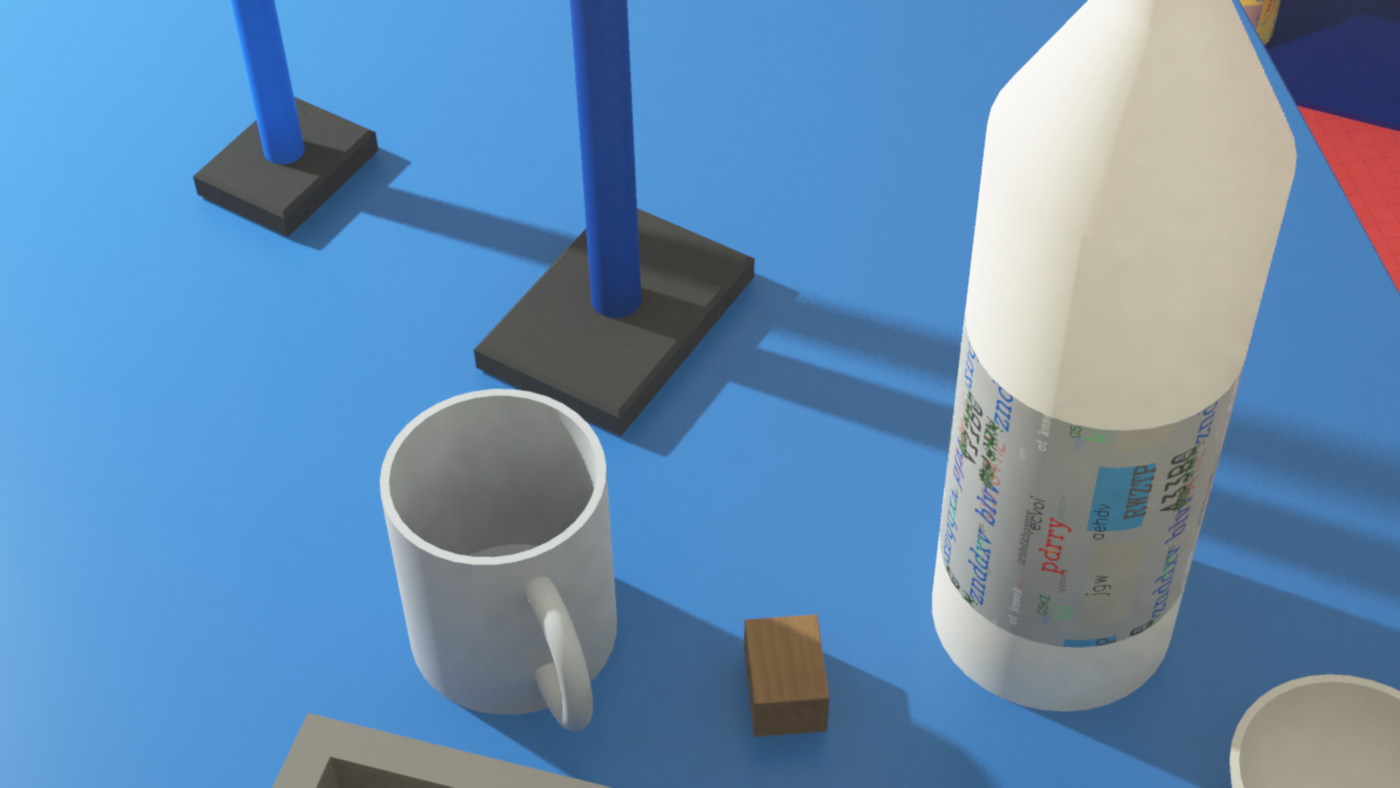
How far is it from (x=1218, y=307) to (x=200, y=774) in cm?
38.5

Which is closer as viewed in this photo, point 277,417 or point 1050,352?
point 1050,352

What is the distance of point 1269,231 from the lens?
2.000 feet

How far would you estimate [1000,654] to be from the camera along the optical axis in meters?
0.754

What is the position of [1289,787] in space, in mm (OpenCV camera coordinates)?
(202, 135, 741)

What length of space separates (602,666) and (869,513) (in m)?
0.122

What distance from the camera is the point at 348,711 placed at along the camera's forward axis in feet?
2.530

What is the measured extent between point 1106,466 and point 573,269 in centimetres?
30.0

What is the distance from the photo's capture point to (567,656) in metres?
0.700

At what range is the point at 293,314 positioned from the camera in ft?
2.952

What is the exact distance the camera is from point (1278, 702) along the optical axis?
738 mm

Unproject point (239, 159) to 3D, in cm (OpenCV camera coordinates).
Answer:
(-20.1, -10.2, 94.1)

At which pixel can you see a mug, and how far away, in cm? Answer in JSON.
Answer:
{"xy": [497, 506], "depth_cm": 79.6}

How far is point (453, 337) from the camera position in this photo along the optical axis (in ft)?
2.920

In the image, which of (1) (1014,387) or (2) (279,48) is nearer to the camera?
(1) (1014,387)

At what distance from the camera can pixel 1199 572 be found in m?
0.807

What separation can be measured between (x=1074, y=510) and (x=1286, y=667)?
148mm

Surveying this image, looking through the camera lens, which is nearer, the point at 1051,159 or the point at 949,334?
the point at 1051,159
